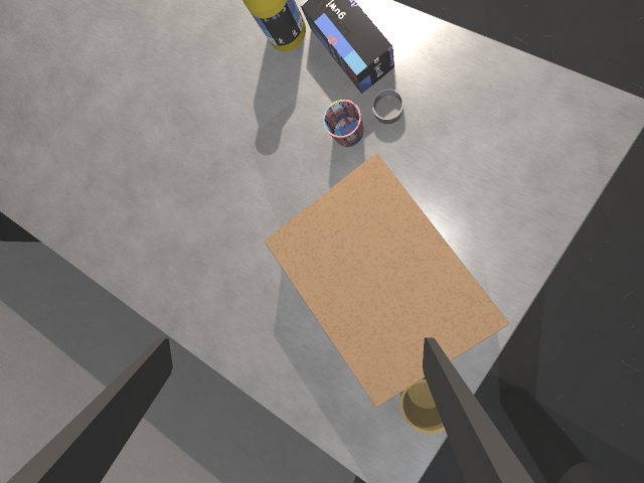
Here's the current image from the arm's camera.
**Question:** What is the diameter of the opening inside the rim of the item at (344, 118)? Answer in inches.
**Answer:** Approximately 1.7in.

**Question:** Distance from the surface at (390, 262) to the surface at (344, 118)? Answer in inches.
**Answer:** Approximately 8.5in.

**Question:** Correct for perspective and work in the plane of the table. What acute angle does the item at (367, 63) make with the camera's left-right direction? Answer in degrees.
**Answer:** Approximately 54°.

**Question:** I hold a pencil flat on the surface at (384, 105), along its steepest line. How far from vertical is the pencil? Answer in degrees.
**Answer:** Approximately 89°.

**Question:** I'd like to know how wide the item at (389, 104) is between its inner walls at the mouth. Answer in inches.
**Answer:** Approximately 1.4in.

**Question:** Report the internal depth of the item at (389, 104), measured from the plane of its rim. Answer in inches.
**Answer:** Approximately 0.6in.

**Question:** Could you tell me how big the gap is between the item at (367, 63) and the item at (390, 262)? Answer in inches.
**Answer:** Approximately 4.1in.

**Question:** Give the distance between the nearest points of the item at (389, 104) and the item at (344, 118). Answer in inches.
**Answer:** Approximately 0.7in.

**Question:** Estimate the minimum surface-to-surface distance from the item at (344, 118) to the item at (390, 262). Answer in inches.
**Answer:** Approximately 1.8in.

